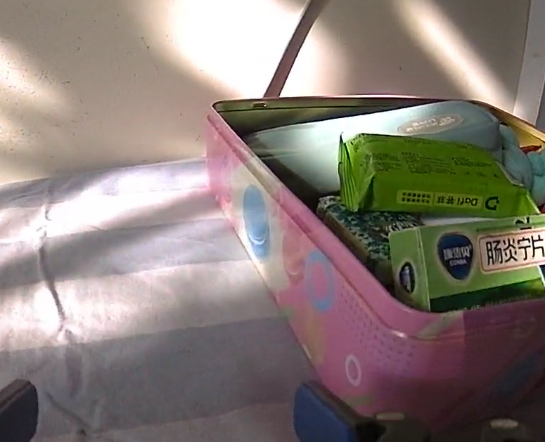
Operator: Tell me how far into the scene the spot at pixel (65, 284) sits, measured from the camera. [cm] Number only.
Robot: 29.5
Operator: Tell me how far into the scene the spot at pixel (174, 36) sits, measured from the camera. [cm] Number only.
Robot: 44.0
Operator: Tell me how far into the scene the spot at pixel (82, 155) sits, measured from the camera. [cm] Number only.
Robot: 45.8
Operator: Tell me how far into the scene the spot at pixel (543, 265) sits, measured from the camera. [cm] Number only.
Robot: 23.8
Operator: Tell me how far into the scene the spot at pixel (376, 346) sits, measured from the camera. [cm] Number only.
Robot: 19.7
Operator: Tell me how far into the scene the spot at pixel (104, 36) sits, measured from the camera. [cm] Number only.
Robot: 41.5
